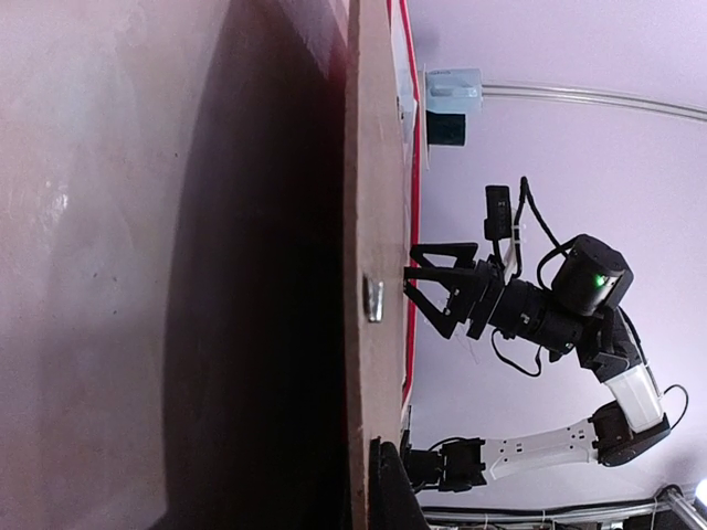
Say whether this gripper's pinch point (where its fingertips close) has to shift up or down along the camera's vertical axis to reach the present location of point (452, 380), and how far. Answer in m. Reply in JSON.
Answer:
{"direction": "down", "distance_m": 0.204}

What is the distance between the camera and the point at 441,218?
0.849 metres

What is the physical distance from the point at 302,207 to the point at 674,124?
1.077m

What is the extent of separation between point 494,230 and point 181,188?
34.4cm

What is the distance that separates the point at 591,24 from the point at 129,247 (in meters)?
0.779

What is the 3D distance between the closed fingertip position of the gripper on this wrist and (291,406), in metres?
0.053

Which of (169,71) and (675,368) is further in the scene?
(675,368)

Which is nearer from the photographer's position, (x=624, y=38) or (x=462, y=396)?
(x=624, y=38)

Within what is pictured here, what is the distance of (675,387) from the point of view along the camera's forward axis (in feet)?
2.263

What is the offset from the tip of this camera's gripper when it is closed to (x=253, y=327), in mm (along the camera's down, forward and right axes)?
(-33, 16, -31)

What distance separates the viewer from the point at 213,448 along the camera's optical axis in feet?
0.287

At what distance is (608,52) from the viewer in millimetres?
586

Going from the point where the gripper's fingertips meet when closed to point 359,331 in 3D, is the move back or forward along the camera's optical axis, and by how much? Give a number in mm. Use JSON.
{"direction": "back", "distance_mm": 22}

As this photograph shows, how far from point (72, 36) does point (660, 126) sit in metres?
1.117

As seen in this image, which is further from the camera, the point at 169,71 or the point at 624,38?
the point at 624,38

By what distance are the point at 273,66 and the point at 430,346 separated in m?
0.790

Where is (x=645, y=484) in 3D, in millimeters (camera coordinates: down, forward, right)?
(553, 682, 737)

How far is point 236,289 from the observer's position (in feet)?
0.331

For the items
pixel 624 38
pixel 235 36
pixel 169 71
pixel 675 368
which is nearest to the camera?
pixel 169 71

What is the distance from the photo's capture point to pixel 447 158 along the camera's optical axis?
0.853 m

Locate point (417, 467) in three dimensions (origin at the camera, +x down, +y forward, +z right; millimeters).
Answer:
(344, 599, 107)

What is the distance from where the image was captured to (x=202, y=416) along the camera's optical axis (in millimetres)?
84

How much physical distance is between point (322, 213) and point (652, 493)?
1.109m

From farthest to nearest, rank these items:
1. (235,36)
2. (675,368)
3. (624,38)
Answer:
1. (675,368)
2. (624,38)
3. (235,36)

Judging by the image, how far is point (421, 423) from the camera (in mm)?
833

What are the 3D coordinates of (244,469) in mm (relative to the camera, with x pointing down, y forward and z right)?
(61, 103, -33)

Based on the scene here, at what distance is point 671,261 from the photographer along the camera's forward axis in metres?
0.717
